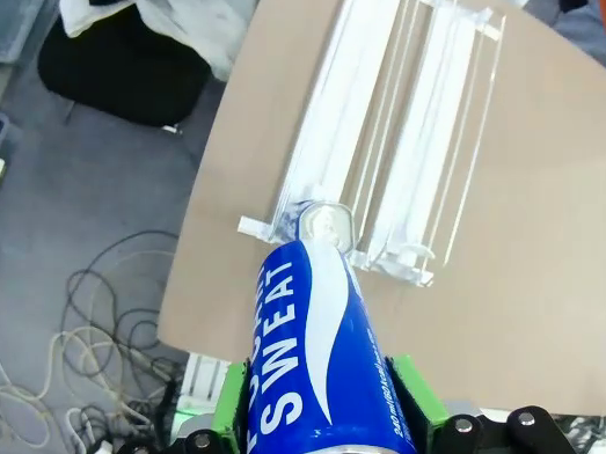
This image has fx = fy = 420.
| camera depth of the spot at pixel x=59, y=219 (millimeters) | 1260 |
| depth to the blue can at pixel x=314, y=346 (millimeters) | 122 |
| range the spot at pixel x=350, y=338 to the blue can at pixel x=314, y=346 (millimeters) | 12 |
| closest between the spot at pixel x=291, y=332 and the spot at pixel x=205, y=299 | spot at pixel x=291, y=332 |
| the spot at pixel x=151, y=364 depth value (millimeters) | 1325 |
